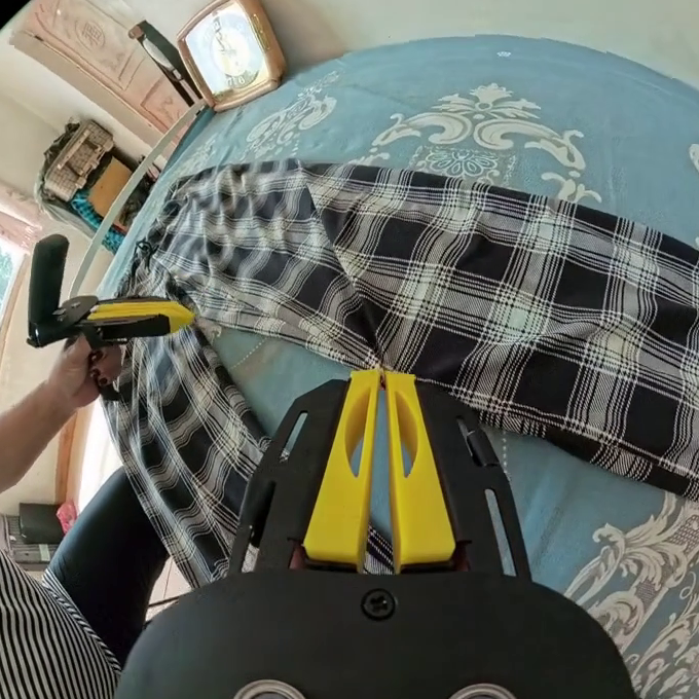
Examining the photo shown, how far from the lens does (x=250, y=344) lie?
245 mm

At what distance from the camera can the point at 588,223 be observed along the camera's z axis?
0.458 ft

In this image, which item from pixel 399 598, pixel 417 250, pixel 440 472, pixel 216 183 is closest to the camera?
pixel 399 598

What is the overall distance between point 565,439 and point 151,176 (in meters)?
2.267

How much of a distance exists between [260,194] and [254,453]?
29.6cm

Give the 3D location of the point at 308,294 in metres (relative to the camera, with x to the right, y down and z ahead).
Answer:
(-0.033, -0.044, 0.228)

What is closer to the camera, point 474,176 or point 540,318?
point 540,318

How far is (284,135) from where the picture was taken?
1.244 feet

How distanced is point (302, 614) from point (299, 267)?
240 millimetres

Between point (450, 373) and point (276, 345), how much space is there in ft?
0.457

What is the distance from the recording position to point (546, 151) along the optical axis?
17.6 centimetres

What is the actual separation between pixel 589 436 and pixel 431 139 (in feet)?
0.929

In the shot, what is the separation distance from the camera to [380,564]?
13.6cm

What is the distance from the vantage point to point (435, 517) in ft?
0.197

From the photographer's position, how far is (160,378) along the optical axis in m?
0.299

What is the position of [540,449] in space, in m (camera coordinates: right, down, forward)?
(0.100, 0.051, 0.123)

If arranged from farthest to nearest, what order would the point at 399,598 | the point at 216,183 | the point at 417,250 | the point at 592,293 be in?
the point at 216,183
the point at 417,250
the point at 592,293
the point at 399,598

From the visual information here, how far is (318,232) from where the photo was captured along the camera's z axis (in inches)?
9.75

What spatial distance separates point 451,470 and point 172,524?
28.2 centimetres

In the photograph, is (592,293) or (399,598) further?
(592,293)

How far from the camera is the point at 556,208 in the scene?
0.153 meters

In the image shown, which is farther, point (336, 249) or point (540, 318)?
point (336, 249)

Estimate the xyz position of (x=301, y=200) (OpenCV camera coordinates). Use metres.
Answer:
(-0.050, -0.151, 0.274)
